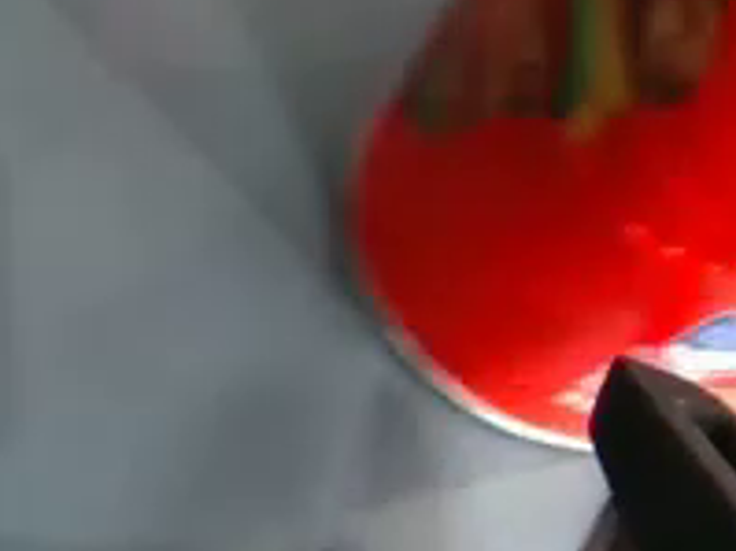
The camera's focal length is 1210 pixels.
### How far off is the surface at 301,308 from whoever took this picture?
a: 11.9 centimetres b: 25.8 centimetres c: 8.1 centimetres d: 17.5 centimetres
d

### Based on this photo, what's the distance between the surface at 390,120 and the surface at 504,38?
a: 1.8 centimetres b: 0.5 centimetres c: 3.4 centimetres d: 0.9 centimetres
c

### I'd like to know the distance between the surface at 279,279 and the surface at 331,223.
1.2 centimetres

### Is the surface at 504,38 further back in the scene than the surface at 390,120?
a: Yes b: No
b

